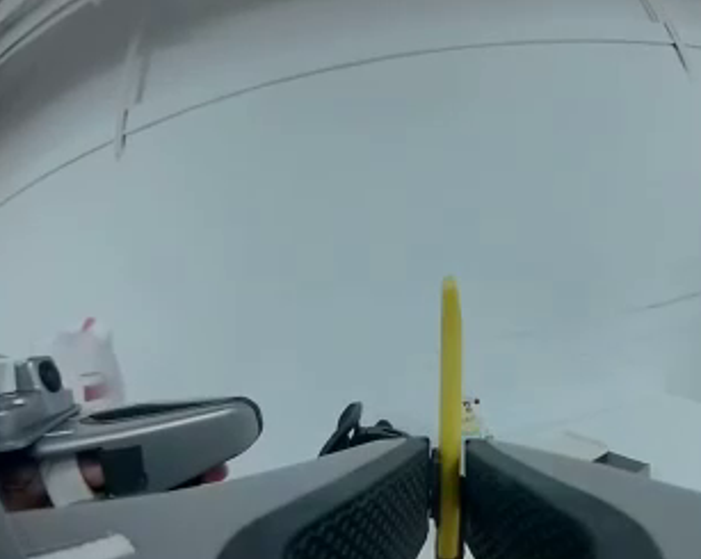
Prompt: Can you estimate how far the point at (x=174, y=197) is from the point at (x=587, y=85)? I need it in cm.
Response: Roughly 164.4 cm.

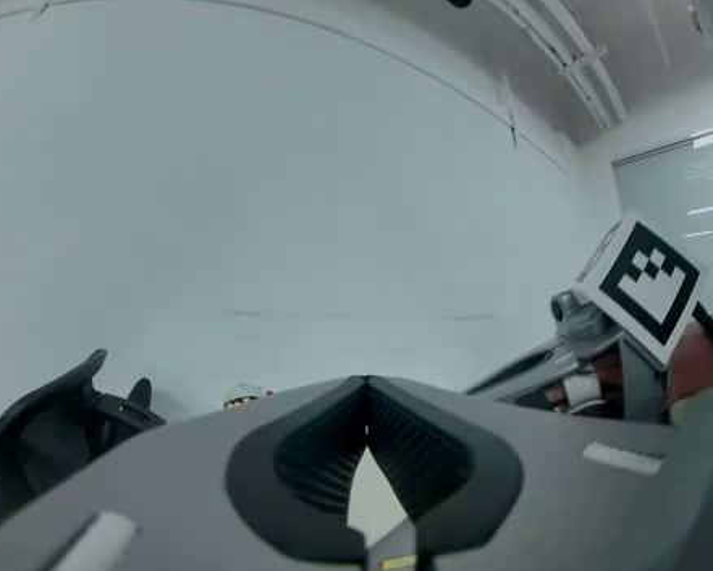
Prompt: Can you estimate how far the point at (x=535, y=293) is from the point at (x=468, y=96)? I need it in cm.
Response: Roughly 110.7 cm.

